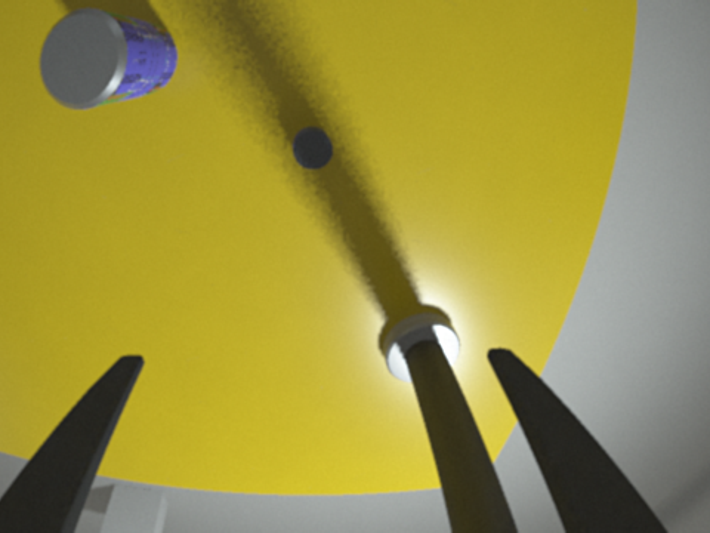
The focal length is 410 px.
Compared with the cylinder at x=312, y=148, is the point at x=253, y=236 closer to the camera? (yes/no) No
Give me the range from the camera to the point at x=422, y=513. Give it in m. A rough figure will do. Roughly 2.31 m.
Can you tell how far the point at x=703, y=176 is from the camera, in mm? 1442 mm.
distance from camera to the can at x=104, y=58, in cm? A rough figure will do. Its depth is about 19 cm.
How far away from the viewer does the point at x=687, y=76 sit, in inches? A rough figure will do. Maybe 48 in.
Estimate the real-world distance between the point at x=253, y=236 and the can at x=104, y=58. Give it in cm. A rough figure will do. It comes to 22 cm.
